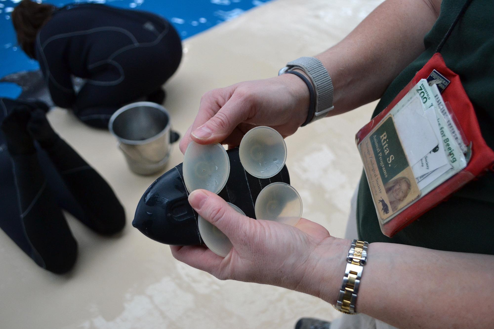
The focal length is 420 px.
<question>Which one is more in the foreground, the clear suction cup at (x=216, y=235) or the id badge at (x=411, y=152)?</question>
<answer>The id badge.</answer>
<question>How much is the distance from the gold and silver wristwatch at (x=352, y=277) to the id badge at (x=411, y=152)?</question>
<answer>113 millimeters.</answer>
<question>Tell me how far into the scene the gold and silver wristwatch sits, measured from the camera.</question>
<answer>341 millimeters.</answer>
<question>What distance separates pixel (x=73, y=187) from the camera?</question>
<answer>678 millimeters.</answer>
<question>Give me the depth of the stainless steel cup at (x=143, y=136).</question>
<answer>830 millimeters.</answer>
